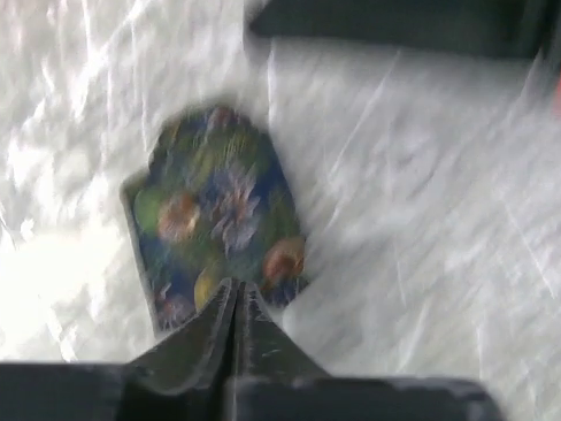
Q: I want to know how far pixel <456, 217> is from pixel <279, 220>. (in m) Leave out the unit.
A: 0.145
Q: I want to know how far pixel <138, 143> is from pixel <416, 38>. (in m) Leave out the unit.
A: 0.178
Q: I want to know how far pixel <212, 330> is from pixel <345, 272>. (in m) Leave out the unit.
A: 0.184
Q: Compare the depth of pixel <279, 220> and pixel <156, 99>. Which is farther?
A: pixel <156, 99>
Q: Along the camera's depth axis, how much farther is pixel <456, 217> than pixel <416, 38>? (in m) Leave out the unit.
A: 0.172
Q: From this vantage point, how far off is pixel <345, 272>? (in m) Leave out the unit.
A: 0.273
